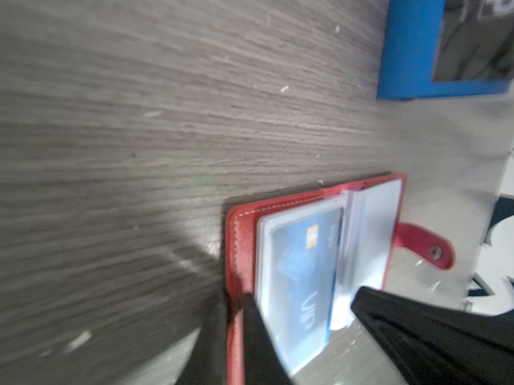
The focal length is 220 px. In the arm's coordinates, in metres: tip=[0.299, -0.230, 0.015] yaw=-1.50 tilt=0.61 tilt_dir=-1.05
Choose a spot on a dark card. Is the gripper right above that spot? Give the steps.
Dark card: pixel (482, 43)
Going straight down, the gripper lands at: (221, 303)
Offset right in the image: about 0.128 m
Offset up in the image: about 0.112 m
Image right, in the arm's axes = (cos(yaw), sin(yaw)) = (cos(-1.50), sin(-1.50)) = (0.071, -0.997)
Image up, in the arm's axes = (-sin(yaw), cos(yaw)) = (0.997, 0.071)
Move = offset right * image right + offset up * image up = 0.128 * (0.071, -0.997) + 0.112 * (0.997, 0.071) = (0.121, -0.120) m
Target = tip + move = (0.299, -0.230) + (0.121, -0.120) = (0.420, -0.350) m
Length of the move = sqrt(0.121^2 + (-0.120)^2) = 0.170 m
Lined up (within 0.02 m)? 0.170 >= 0.02, so no
